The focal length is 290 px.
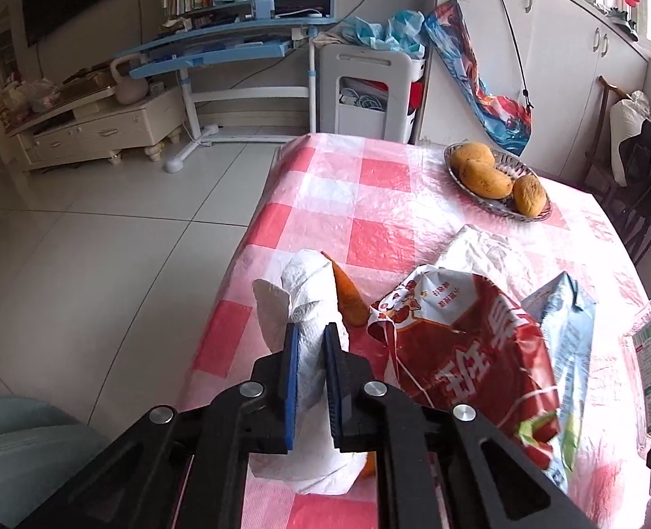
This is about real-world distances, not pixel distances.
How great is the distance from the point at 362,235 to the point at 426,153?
180mm

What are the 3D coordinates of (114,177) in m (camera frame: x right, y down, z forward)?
(-0.986, -0.411, 1.071)

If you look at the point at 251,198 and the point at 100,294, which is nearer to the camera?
the point at 100,294

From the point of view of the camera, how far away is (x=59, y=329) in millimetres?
571

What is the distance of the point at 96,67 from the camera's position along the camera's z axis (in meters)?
0.85

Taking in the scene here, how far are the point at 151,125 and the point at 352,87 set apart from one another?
855 mm

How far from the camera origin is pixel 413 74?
811mm

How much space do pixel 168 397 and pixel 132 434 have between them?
0.59 metres

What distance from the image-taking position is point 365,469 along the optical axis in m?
0.12

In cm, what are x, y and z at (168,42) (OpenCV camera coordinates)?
(-53.5, -77.8, 69.0)

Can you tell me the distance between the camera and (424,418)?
0.06 m

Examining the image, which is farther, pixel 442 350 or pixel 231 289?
pixel 231 289

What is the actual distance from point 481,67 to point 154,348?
133.9 cm

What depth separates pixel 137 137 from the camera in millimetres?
1016

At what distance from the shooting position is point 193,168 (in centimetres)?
108.6

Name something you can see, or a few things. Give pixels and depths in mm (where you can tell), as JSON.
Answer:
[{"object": "crumpled white paper towel", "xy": [308, 292], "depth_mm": 129}, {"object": "white cart", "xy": [367, 92], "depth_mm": 925}, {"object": "pale chair", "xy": [0, 453]}, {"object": "light blue milk carton", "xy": [566, 329]}, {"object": "red snack bag", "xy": [470, 348], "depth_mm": 123}, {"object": "red-checked table", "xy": [380, 234], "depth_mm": 240}]

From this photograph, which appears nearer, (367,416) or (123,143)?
(367,416)

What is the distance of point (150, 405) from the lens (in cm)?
49.0
